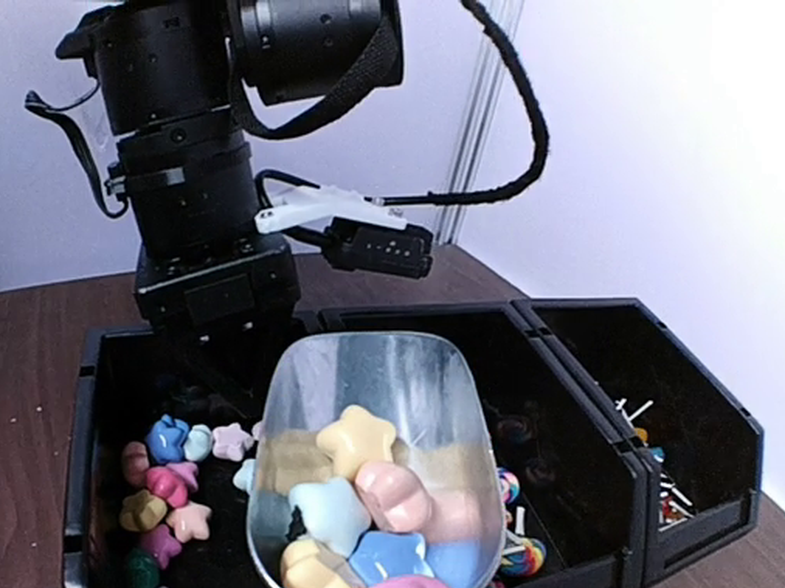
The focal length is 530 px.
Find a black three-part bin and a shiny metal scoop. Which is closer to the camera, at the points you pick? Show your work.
Black three-part bin: at (556, 363), depth ≈ 27.0 cm
Shiny metal scoop: at (411, 379), depth ≈ 15.3 cm
Depths: 15.3 < 27.0
Answer: shiny metal scoop
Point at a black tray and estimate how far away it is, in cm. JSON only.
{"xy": [615, 345], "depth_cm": 36.7}
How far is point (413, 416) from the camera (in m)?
0.147
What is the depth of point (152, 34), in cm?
16.1
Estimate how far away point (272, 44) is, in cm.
16.8
